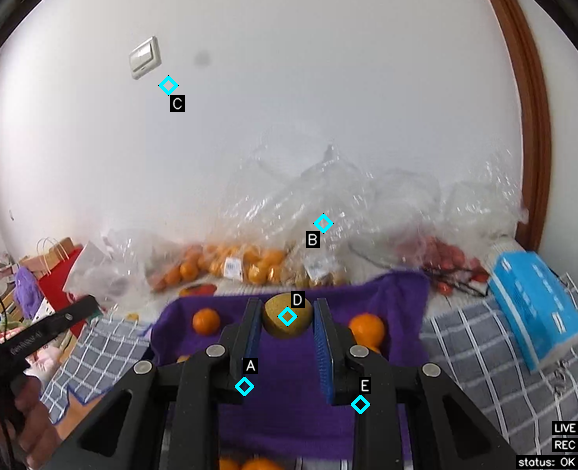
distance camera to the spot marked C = 39.0 centimetres
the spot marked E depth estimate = 5.3 centimetres
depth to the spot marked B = 35.6 centimetres
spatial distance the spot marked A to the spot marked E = 3.5 centimetres
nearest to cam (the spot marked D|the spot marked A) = the spot marked A
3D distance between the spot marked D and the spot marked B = 26.0 centimetres
